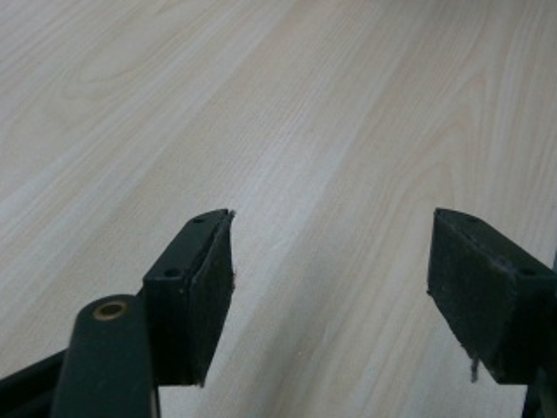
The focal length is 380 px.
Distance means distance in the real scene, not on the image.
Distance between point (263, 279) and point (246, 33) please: 15.6 centimetres
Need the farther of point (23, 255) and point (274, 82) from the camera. Point (274, 82)
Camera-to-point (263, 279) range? 16.3 centimetres
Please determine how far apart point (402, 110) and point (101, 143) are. 16.0 centimetres
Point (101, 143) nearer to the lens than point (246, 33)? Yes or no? Yes
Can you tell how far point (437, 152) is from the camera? 19.3 centimetres
